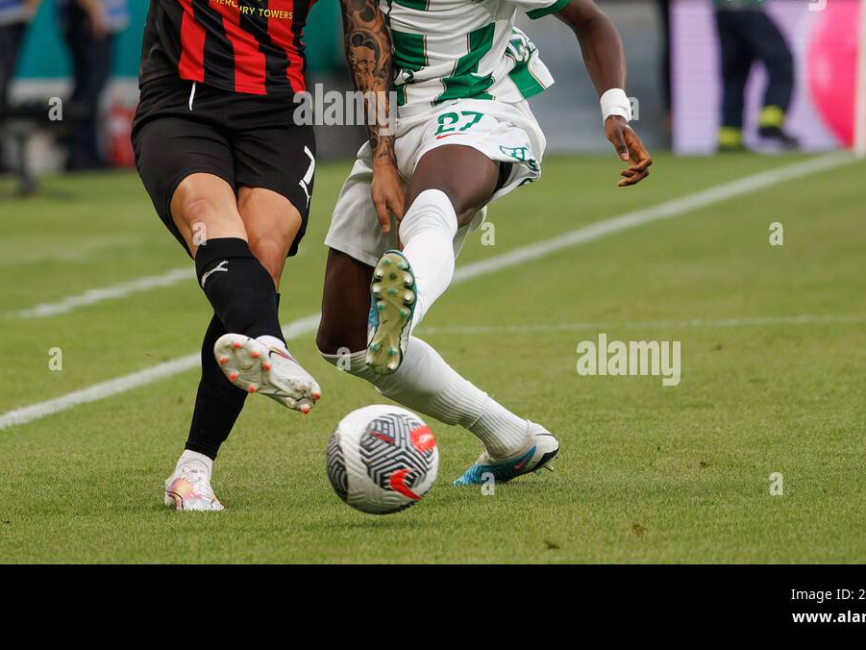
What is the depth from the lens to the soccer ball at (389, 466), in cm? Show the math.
Edges: (326, 459), (439, 459)
Actual span across the line of sight ≈ 29.4 cm
Apparent span = 439 - 326 = 113 px
Focal length ≈ 2130 px
Distance = focal length * actual span / apparent span = 2130 * 29.4 / 113 = 554.2 cm
